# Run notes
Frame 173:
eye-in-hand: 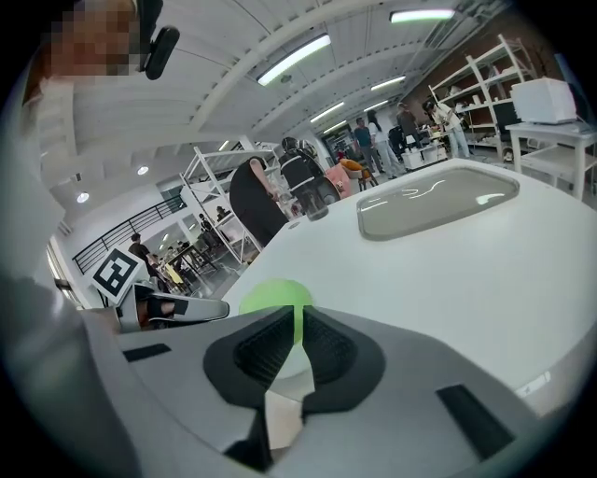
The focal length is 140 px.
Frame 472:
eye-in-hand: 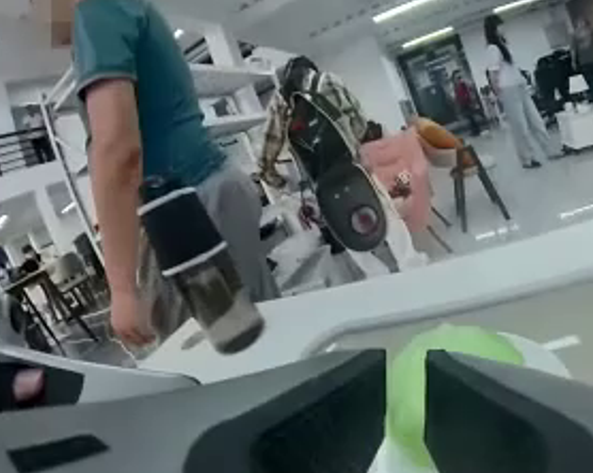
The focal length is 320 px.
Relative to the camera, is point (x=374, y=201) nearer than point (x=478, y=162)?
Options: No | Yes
Yes
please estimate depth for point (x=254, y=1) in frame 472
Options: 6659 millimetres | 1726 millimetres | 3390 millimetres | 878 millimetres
3390 millimetres
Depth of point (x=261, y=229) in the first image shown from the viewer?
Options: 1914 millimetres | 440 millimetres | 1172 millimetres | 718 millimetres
1172 millimetres
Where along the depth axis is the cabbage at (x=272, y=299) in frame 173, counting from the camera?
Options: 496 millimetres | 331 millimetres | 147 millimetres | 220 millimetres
147 millimetres
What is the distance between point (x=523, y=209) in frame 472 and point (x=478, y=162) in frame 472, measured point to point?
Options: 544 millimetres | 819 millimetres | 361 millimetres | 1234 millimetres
544 millimetres
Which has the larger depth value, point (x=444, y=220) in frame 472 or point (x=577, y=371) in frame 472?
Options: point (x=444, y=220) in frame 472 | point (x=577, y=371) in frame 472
point (x=444, y=220) in frame 472
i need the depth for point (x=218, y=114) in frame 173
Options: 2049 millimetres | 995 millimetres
2049 millimetres
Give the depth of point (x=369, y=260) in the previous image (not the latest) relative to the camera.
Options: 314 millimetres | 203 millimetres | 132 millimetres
203 millimetres
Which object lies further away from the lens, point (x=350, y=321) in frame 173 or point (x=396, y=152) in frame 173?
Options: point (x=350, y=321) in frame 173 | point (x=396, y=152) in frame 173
point (x=396, y=152) in frame 173
